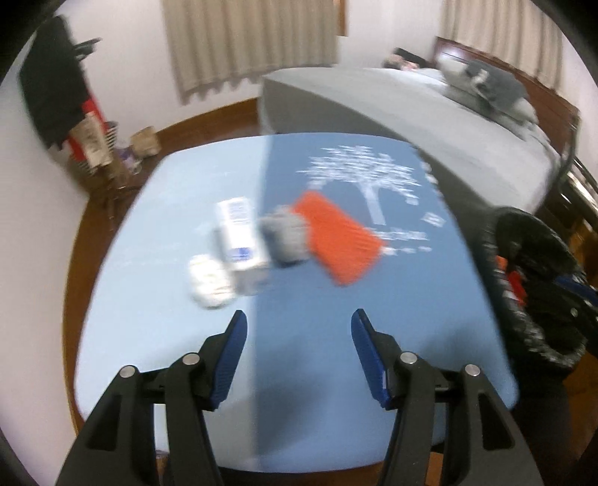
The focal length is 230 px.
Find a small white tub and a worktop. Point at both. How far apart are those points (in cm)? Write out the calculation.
Small white tub: pixel (209, 280), depth: about 22.1 cm
Worktop: pixel (168, 337), depth: about 22.3 cm
Offset across the image: about 9.2 cm
Depth offset = 22.3 - 22.1 = 0.2 cm
Straight-line distance = sqrt(offset across the image^2 + depth offset^2) = sqrt(9.2^2 + 0.2^2) = 9.2 cm
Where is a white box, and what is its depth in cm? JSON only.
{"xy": [241, 239], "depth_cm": 22.9}
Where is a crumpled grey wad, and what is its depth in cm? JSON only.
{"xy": [285, 239], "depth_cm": 24.2}
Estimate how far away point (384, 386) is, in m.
0.065
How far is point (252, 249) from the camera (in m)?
0.222
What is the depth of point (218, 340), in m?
0.087
